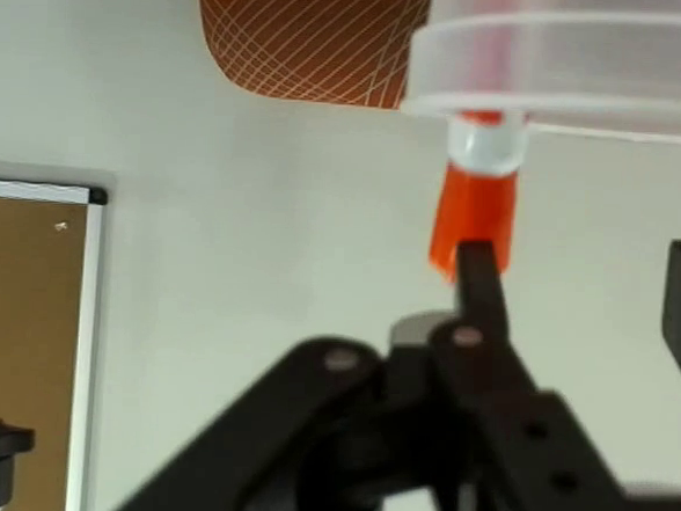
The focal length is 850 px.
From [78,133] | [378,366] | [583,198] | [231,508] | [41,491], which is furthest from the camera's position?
[41,491]

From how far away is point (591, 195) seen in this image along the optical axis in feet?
3.231

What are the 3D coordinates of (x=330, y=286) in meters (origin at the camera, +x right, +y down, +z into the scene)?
(-0.010, 0.038, 1.062)

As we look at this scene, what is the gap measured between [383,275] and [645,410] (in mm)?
357

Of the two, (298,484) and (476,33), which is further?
(476,33)

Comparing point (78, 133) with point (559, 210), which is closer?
point (559, 210)

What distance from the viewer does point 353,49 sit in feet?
2.808

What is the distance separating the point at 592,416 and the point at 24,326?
72.5 cm

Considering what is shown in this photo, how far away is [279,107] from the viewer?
3.404 ft

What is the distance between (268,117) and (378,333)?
29.7 centimetres

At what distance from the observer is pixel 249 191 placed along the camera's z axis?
1062 mm

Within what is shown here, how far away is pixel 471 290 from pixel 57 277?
1.050 meters

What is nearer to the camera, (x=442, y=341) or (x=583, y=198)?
(x=442, y=341)

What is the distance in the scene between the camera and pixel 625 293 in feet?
3.265

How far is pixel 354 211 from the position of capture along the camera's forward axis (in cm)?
104.0

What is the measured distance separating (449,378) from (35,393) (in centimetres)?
112.3

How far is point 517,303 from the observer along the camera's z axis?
1.021 m

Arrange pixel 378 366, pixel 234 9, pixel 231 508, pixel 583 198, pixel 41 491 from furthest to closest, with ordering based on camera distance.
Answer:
1. pixel 41 491
2. pixel 583 198
3. pixel 234 9
4. pixel 378 366
5. pixel 231 508

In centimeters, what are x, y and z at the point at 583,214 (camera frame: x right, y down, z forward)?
(29.0, -4.8, 99.0)

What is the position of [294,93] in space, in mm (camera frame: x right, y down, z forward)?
(-48, -176, 921)

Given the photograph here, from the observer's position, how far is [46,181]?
1.113 m

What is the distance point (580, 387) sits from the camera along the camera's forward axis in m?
1.023

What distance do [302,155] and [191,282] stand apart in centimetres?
21.6
